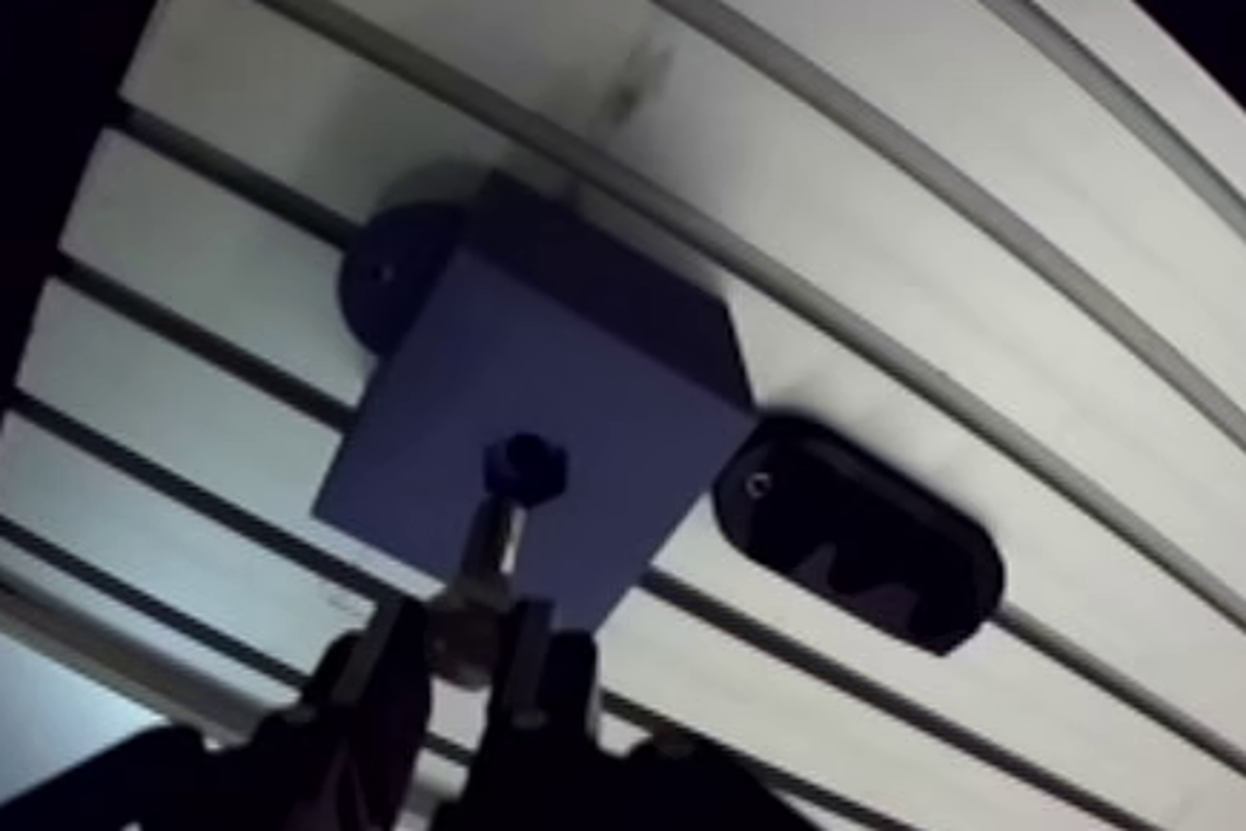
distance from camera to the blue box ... 223 mm
